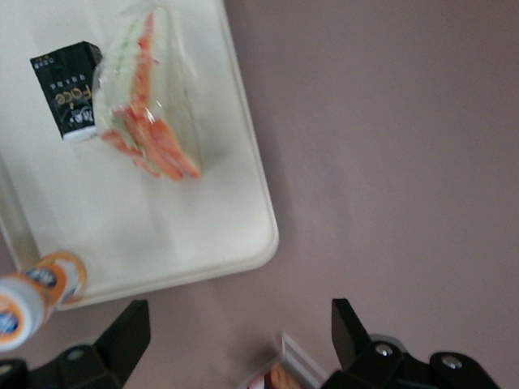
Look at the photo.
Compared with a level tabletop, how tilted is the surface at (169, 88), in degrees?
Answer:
About 88°
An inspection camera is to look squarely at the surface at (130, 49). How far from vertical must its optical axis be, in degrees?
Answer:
About 47°
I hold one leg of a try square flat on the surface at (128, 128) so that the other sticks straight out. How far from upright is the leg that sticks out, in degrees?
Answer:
About 41°
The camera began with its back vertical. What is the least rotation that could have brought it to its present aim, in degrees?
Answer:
About 80°
